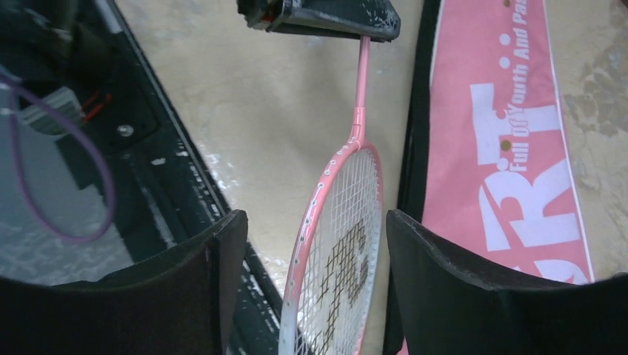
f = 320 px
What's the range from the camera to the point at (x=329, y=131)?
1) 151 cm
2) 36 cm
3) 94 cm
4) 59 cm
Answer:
2
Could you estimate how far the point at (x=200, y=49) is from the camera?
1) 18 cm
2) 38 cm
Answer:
2
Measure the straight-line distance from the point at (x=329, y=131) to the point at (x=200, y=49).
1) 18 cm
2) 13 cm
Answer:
1
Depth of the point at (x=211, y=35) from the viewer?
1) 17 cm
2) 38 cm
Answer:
2
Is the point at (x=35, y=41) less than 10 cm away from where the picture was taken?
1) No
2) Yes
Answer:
1
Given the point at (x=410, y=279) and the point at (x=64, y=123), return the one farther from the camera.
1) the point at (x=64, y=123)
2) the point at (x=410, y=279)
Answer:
1
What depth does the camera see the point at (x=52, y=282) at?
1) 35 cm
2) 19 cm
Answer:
1
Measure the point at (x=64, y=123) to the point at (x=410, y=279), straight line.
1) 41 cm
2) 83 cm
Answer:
1
